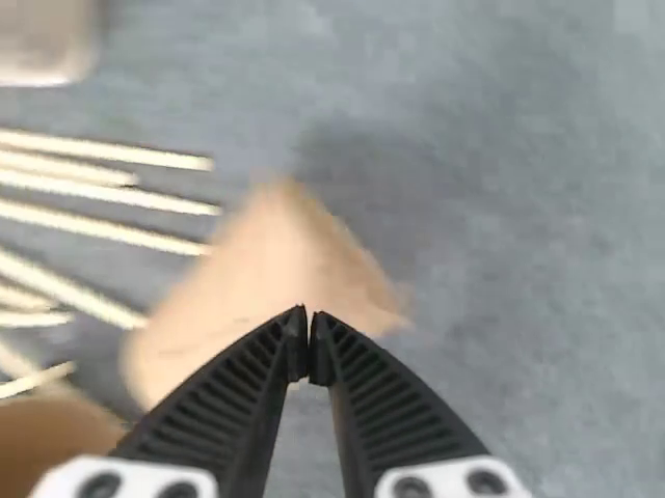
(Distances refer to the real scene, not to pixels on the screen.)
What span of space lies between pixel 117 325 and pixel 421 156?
15.6cm

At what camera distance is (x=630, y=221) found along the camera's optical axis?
22.3 cm

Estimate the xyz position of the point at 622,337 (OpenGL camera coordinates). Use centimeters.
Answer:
(13.7, -4.3, -22.8)

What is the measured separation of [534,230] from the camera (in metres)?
0.220

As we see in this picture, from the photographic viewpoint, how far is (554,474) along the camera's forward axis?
0.233 metres

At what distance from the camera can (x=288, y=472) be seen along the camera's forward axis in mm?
222

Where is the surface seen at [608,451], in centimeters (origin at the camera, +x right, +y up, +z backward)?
(13.3, -10.1, -23.4)

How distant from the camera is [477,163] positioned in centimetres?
21.5

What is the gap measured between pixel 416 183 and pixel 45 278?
0.556ft

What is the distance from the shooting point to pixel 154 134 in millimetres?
204

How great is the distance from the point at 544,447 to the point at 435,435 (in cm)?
17.6

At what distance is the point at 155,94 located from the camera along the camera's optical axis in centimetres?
20.3

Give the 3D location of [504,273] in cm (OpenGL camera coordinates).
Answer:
(7.7, -1.1, -22.1)

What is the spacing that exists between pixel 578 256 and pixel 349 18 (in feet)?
0.498

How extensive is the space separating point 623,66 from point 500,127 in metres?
0.065

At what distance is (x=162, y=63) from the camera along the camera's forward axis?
0.202 metres

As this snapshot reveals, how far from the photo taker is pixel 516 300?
22.2cm

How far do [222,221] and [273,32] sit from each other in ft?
0.279
